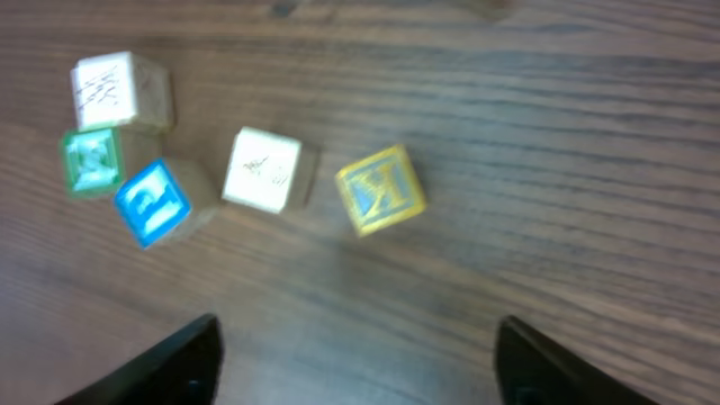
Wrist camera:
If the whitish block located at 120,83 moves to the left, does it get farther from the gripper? yes
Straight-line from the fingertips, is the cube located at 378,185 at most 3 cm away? no
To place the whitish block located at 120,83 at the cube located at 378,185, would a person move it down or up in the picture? down
